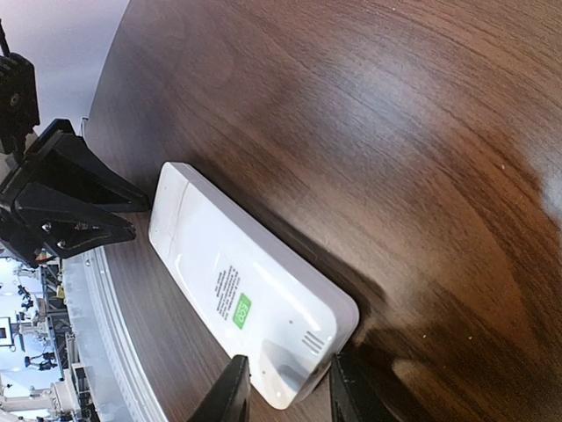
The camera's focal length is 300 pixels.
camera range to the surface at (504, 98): 6.6 cm
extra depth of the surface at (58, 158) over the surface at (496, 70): 9.2 cm
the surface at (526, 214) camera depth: 6.2 cm
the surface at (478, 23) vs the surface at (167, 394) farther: the surface at (167, 394)
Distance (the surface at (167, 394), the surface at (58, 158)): 20.4 cm
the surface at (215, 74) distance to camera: 16.2 cm
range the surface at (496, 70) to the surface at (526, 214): 4.3 cm
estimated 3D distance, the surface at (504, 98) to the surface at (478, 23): 2.7 cm
